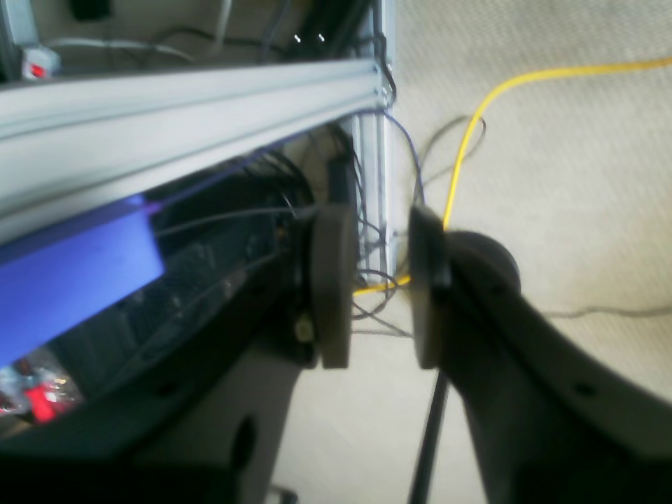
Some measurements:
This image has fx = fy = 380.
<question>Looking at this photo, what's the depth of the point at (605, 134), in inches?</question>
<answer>21.9 inches</answer>
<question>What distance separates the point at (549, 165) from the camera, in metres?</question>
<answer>0.606 metres</answer>
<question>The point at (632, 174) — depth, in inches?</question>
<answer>22.2 inches</answer>
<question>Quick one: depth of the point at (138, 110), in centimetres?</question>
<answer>22.2 centimetres</answer>
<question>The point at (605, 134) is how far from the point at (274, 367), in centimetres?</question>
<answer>67.4 centimetres</answer>
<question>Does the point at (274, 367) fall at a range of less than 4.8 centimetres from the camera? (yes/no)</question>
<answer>no</answer>
